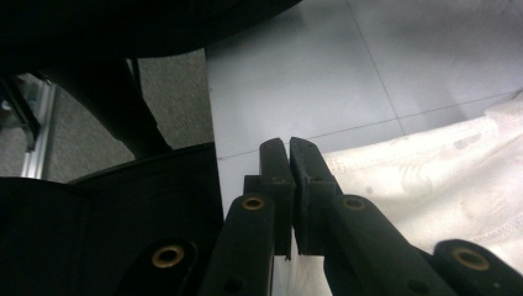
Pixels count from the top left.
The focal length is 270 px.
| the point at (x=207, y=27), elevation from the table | 2.9 centimetres |
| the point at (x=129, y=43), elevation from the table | 3.4 centimetres |
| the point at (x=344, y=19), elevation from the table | 0.0 centimetres |
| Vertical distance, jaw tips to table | 3.9 centimetres |
